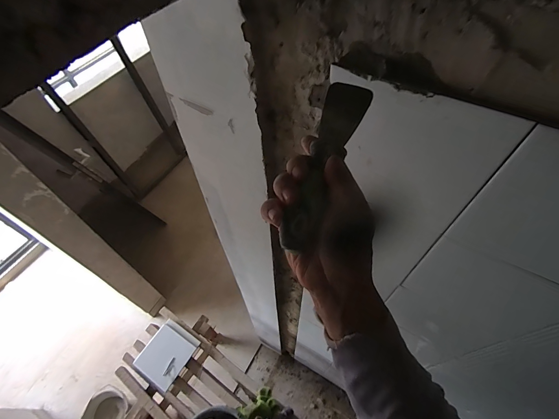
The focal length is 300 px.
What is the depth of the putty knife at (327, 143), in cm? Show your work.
Edges: (353, 85), (293, 252)
Actual span across the view: about 16.4 cm
Apparent span = sqrt((353 - 293)^2 + (252 - 85)^2) = 177 px
Depth = focal length * actual span / apparent span = 300 * 16.4 / 177 = 27.8 cm
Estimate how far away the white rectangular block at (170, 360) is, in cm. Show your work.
Edges: (186, 330), (146, 380)
Actual span across the view: about 28.6 cm
Apparent span = sqrt((186 - 146)^2 + (380 - 330)^2) = 64 px
Depth = focal length * actual span / apparent span = 300 * 28.6 / 64 = 134.1 cm
